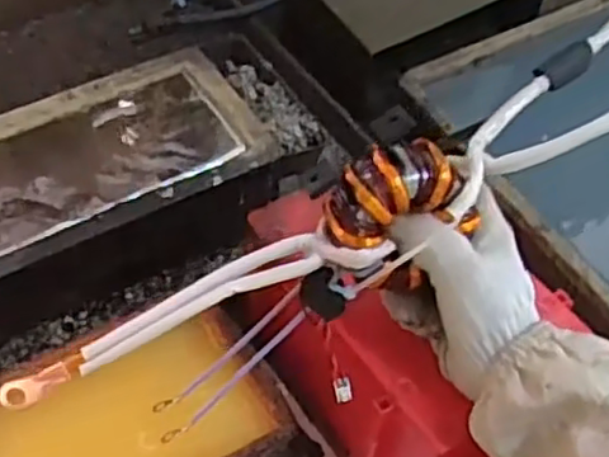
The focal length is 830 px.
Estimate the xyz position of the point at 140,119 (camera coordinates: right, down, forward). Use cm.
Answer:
(-12.5, -7.9, 64.3)

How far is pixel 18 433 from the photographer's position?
19.67 inches

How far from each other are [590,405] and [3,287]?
41.5 cm

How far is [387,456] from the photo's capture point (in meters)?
0.50

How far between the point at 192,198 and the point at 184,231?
0.084ft

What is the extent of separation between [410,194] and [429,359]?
0.11 meters

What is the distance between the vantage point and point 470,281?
1.407 feet

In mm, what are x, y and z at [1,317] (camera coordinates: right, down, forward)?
(-223, 67, 602)

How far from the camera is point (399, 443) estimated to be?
490 millimetres

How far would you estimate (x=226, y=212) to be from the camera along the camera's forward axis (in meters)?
0.63

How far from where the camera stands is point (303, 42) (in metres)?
0.84

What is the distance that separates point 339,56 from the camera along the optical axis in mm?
794

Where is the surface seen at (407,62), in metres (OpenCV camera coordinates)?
(0.092, -0.143, 0.770)

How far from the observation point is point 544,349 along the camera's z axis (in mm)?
423

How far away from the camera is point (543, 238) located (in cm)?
63.2
